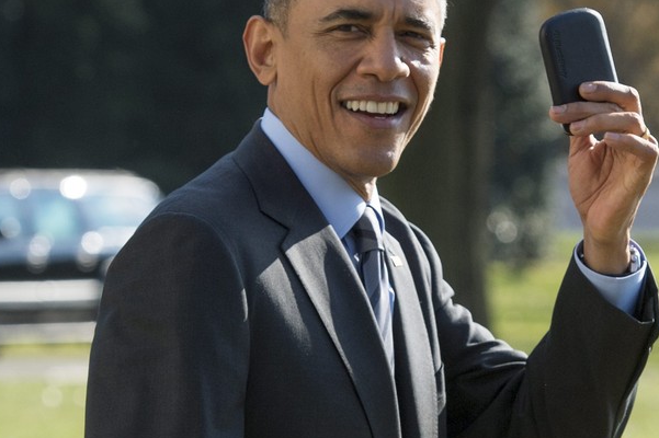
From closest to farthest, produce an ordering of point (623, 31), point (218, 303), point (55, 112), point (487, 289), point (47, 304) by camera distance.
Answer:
point (218, 303)
point (487, 289)
point (47, 304)
point (55, 112)
point (623, 31)

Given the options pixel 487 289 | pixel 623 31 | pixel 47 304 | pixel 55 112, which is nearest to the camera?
pixel 487 289

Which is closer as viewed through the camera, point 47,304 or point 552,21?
point 552,21

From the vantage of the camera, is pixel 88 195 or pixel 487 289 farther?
pixel 88 195

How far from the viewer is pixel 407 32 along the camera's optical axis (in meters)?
2.83

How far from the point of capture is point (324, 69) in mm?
2813

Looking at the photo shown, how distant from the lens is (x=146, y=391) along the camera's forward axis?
2532mm

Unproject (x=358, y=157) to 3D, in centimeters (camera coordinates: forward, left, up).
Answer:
(284, -4, 10)

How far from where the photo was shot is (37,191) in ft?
66.2

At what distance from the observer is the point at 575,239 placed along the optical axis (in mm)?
42801

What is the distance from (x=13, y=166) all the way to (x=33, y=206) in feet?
37.5

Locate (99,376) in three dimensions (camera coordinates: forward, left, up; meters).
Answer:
(2.59, 0.33, -0.22)

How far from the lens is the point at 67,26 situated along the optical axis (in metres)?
31.2

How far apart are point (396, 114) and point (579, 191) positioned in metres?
0.32

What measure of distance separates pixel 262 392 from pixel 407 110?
0.56m

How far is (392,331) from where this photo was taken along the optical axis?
2.85 m

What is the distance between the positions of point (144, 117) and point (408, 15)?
29.3 meters

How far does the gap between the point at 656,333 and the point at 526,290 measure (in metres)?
26.7

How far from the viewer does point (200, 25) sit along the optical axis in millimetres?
31977

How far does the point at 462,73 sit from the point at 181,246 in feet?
28.2

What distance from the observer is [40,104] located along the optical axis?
103 ft

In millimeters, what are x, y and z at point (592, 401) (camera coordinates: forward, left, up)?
(2920, -426, -296)

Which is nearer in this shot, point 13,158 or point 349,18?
point 349,18
